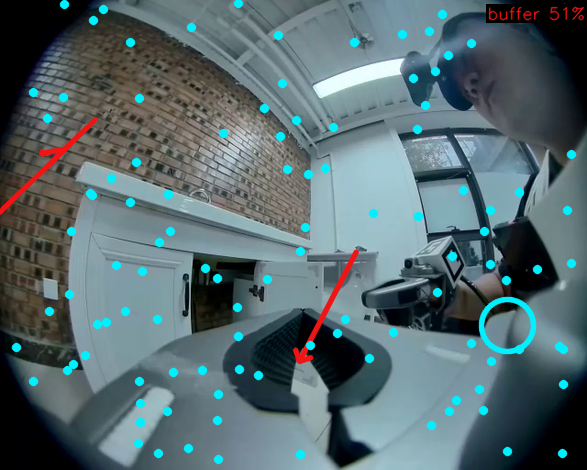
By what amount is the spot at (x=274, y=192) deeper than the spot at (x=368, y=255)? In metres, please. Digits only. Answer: 0.41
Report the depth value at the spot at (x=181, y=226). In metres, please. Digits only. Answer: 0.33
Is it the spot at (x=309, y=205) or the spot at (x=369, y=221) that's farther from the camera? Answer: spot at (x=309, y=205)
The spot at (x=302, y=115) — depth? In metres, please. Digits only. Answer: 1.75
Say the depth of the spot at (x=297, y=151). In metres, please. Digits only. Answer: 1.78
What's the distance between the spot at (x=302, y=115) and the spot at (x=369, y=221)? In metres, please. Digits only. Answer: 1.88
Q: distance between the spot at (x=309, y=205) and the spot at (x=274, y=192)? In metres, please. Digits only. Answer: 0.66
